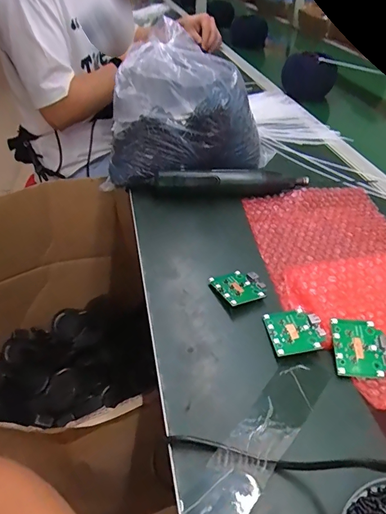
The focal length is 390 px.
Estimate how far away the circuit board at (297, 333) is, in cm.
40.6
